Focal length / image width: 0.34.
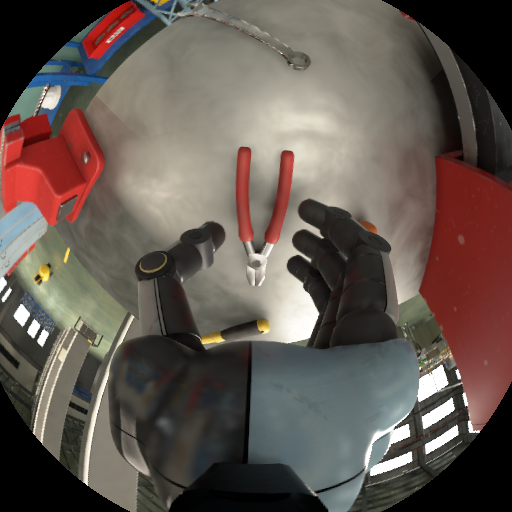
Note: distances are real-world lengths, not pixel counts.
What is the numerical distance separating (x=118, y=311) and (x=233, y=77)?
124.53 inches

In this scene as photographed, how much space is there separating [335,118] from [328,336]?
185 mm

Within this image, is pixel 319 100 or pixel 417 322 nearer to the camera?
pixel 319 100

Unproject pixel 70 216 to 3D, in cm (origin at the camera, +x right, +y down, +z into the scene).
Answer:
(-32.4, -6.9, 16.7)

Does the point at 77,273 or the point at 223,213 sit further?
the point at 77,273

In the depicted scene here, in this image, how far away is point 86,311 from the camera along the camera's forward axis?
242.4cm

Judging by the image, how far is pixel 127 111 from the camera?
105 mm

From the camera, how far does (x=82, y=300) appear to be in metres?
2.128

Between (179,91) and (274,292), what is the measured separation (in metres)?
0.293

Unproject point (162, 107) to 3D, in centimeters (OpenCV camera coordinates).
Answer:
(-9.7, -15.4, 11.1)

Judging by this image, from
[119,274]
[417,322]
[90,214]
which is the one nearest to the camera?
[90,214]

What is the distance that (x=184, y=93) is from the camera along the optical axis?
0.344 feet

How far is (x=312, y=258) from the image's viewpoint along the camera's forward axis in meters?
0.143

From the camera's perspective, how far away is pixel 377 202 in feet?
0.546

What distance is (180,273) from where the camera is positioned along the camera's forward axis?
0.106 metres

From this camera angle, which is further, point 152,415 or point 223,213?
point 223,213

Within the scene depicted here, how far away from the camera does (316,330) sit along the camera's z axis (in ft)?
0.354

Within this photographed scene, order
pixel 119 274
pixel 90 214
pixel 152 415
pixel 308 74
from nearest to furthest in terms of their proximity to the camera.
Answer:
pixel 152 415 → pixel 308 74 → pixel 90 214 → pixel 119 274

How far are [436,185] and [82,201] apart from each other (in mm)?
531

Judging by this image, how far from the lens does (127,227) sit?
19.9 cm

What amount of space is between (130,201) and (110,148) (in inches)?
3.17

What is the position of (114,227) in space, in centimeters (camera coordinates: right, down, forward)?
(-21.7, -4.4, 19.9)

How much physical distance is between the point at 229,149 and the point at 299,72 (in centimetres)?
11.0
